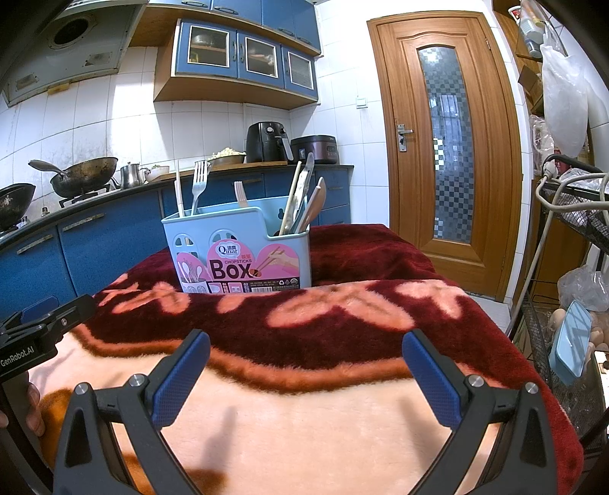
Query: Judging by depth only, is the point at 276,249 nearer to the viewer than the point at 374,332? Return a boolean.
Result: false
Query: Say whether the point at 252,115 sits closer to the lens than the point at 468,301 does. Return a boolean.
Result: false
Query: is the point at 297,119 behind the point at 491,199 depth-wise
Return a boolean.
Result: true
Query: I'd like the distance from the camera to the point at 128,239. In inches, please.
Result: roughly 22.8 inches
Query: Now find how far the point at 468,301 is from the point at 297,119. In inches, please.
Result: roughly 72.4 inches
